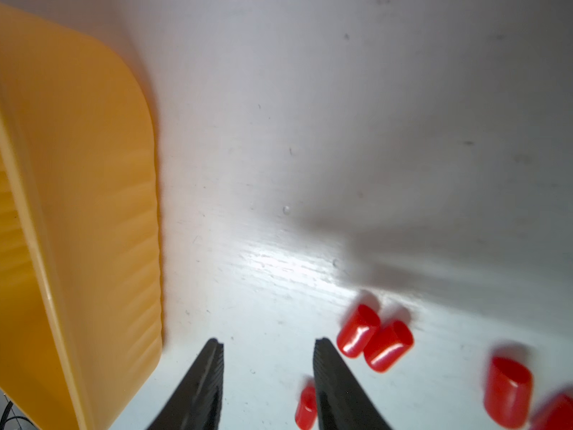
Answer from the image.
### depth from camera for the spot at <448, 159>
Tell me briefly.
Around 8.8 centimetres.

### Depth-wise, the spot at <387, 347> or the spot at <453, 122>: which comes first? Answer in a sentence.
It looks like the spot at <453, 122> is nearer.

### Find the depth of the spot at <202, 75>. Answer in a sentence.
Its depth is about 10.6 centimetres.

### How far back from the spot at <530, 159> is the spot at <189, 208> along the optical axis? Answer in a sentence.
The spot at <189, 208> is farther by 5.1 centimetres.

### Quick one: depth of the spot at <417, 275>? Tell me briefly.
10.3 centimetres.

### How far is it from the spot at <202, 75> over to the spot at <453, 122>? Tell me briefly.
Close to 10.0 centimetres.

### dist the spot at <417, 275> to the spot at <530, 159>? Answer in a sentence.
My estimate is 5.0 centimetres.

